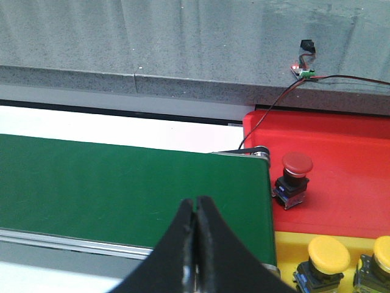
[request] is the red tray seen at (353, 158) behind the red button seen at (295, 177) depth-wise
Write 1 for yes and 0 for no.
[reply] 1
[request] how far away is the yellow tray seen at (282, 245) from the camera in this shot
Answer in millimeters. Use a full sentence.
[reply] The yellow tray seen at (282, 245) sits 349 mm from the camera.
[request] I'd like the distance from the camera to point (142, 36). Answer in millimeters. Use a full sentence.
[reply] The camera is separated from point (142, 36) by 675 mm.
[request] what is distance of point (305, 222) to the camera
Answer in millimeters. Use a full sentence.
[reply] The camera sees point (305, 222) at a depth of 401 mm.
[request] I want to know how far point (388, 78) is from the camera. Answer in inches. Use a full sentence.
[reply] Point (388, 78) has a depth from the camera of 20.8 in.
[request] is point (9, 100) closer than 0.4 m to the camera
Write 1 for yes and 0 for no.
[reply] 0
